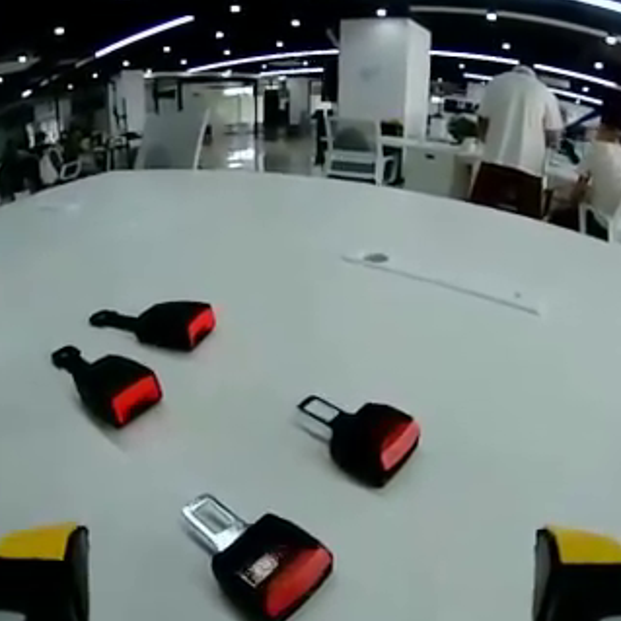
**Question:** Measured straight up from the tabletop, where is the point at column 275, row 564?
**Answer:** 3.1cm

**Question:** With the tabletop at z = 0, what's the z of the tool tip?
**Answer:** 9.4cm

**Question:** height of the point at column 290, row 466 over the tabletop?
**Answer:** 0.0cm

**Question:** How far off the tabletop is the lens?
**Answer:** 21.5cm

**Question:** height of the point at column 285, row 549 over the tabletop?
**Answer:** 3.1cm

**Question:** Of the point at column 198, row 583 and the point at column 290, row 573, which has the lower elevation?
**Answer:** the point at column 198, row 583

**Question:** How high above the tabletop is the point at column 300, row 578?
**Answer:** 2.6cm

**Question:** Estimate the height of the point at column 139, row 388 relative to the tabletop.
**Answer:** 2.5cm

